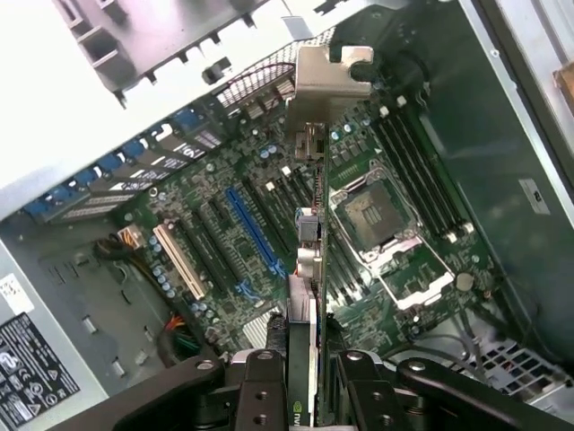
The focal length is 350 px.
### How far is point [555, 167] located from point [456, 219]? Report lengths in inches. Number only.
5.9

### distance camera point [38, 410]
Report lengths in inches. Number only.
9.1

### Measure how far point [379, 40] and point [33, 366] are from each other. Report lengths in inches. Number only.
13.9

### Estimate the distance from the camera to point [555, 167]. Report lengths in inches. Number only.
8.8

### Compute the depth of point [462, 96] in camera coordinates. Report lengths in inches. Number only.
10.8

### Taking point [33, 366] as the closer one, how much farther is point [480, 159]? Report lengths in inches. Number only.
2.9

### What distance separates point [480, 159] from point [462, 96]? Report lengths in inches. Number only.
2.4

### What's the z-distance of point [456, 219] from the camera? Report lengths in inches. Number only.
14.6

